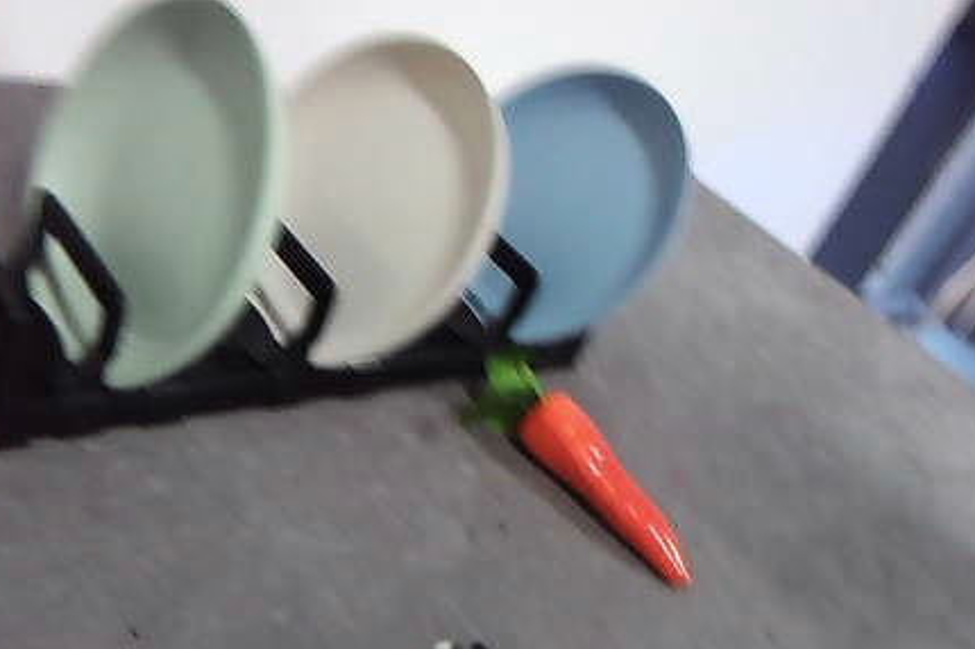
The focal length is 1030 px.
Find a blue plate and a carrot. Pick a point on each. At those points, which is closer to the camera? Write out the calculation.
Blue plate: pixel (597, 141), depth ≈ 71.1 cm
Carrot: pixel (558, 434), depth ≈ 61.5 cm
Comparison: 61.5 < 71.1
Answer: carrot
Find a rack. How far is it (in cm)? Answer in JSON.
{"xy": [32, 391], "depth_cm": 49.5}
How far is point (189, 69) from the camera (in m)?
0.531
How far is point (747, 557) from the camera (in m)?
0.641
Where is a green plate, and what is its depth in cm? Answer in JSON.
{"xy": [159, 150], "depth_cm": 54.7}
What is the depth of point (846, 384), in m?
0.881
